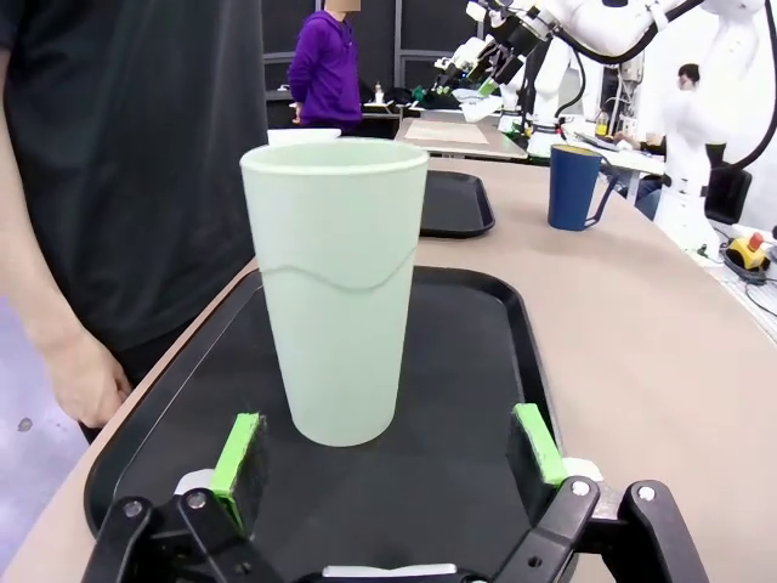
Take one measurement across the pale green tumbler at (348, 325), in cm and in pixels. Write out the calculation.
True size ≈ 16.9 cm
Edges: (332, 141), (359, 443)
Size in pixels = sqrt((359 - 332)^2 + (443 - 141)^2) = 303 px
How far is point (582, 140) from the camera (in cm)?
225.3
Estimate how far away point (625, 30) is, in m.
0.610
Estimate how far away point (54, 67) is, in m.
0.253
